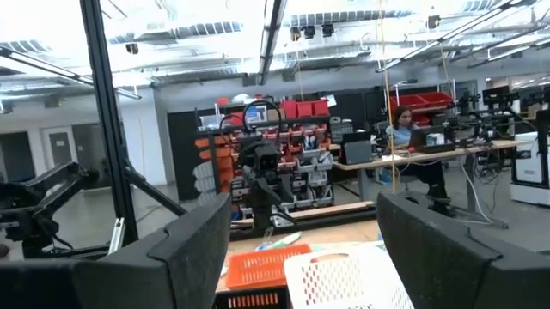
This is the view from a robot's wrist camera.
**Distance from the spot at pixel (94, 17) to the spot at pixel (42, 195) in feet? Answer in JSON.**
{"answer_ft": 1.6}

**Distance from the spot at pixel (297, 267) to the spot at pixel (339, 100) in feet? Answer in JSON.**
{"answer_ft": 14.8}

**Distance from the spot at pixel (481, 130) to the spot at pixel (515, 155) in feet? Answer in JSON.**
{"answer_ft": 2.2}

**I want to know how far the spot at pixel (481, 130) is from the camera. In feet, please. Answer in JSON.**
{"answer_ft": 8.9}

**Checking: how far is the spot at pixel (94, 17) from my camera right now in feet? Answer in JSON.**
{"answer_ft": 2.2}

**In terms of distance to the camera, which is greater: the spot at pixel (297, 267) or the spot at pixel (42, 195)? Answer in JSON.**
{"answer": "spot at pixel (42, 195)"}

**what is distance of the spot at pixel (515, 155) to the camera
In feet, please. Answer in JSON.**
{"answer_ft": 9.7}

